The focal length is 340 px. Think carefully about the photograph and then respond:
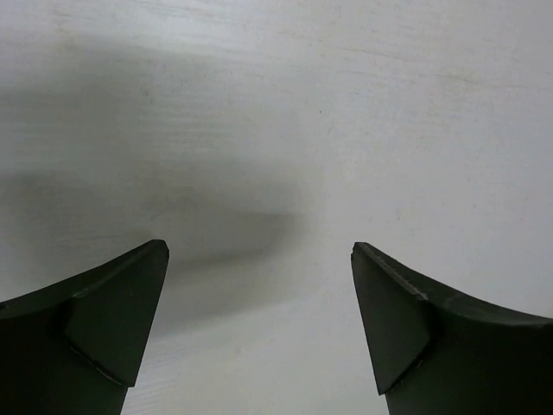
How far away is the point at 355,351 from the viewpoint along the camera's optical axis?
0.28m

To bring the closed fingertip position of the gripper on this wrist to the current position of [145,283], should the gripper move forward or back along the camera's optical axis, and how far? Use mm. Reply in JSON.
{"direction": "back", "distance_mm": 24}

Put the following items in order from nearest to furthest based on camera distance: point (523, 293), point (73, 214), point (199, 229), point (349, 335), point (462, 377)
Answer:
point (462, 377) → point (73, 214) → point (199, 229) → point (349, 335) → point (523, 293)

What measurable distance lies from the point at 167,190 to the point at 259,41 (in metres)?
0.07

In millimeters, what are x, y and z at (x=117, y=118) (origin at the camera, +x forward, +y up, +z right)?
(130, 36, -59)

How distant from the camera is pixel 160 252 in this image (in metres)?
0.14

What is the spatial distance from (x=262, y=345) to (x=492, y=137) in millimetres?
208

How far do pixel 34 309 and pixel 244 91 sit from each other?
11.0cm

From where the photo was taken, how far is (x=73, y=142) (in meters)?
0.13

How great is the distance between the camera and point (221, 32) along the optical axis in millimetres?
131

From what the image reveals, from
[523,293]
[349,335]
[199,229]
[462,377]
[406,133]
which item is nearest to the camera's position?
[462,377]

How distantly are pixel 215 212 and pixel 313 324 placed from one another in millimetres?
123

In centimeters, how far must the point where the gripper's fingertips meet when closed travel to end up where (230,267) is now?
4.3

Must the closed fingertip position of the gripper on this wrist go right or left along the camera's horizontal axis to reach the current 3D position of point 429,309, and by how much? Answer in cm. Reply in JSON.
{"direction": "right", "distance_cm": 4.2}

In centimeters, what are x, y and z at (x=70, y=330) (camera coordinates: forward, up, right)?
(8.0, -2.9, -4.8)

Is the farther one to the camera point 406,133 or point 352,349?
point 352,349

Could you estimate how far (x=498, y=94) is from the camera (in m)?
0.21

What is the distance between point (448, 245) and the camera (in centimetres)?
26.1

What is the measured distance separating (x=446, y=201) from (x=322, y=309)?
115mm

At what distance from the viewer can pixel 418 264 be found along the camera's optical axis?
0.845ft

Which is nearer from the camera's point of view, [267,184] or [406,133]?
[267,184]

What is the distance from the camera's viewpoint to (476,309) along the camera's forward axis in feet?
0.24

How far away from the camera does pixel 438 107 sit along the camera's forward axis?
19.3 centimetres

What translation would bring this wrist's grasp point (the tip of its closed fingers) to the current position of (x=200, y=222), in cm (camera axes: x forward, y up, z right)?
(1.7, 1.1, -2.8)

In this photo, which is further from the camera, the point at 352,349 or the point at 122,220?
the point at 352,349

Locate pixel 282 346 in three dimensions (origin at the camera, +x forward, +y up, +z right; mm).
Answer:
(238, -95, 9)

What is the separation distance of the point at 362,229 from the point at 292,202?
5.9 cm
